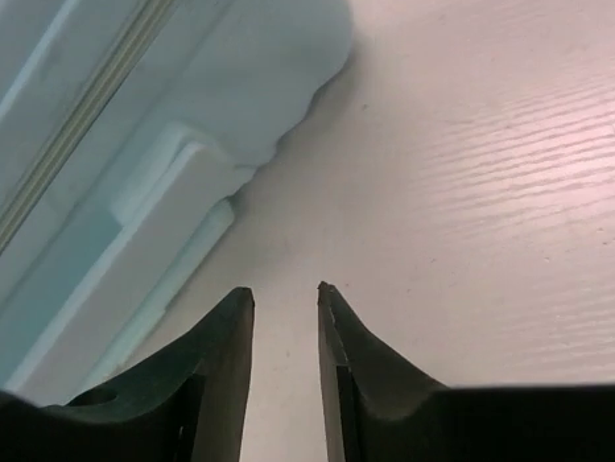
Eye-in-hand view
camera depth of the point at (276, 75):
21.6 cm
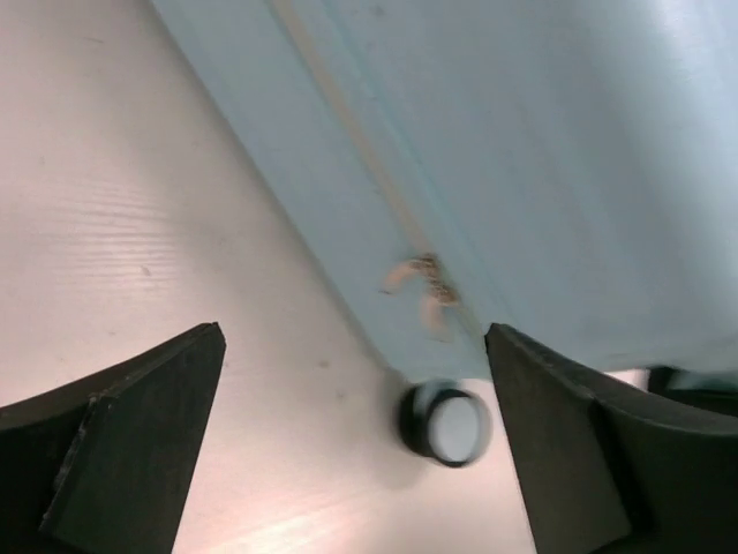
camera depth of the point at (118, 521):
8.8 cm
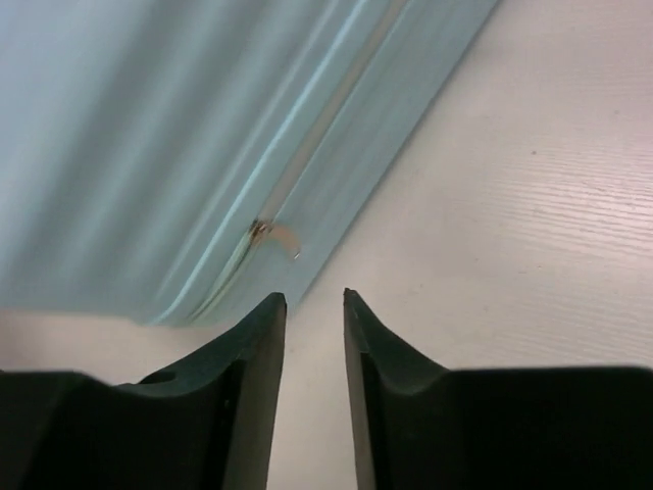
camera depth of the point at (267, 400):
10.4 cm
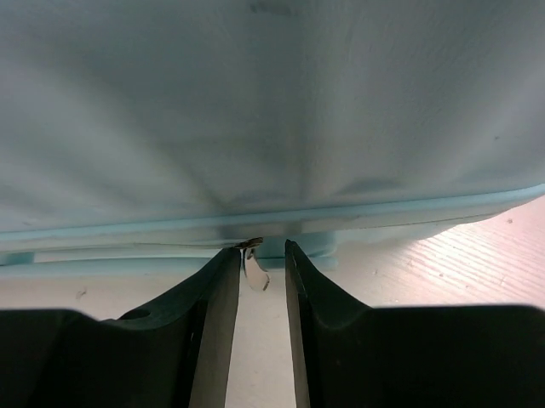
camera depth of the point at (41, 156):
9.9 cm
